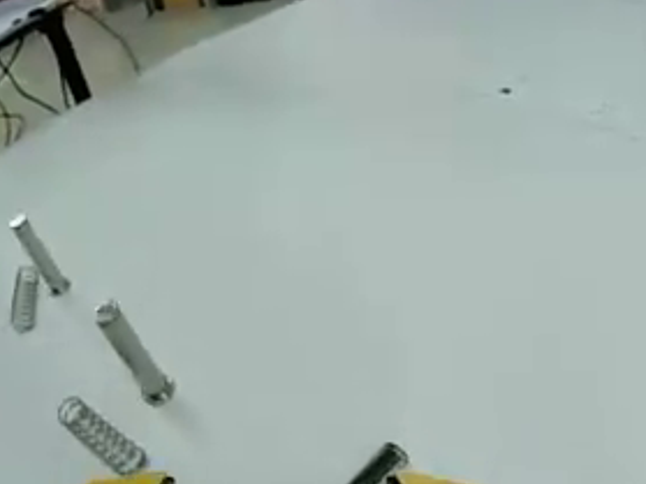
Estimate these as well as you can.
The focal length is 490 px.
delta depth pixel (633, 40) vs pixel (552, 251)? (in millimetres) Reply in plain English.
About 262 mm.
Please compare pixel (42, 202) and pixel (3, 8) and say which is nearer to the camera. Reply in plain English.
That's pixel (42, 202).
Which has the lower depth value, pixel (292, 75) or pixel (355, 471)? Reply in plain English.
Pixel (355, 471) is closer.
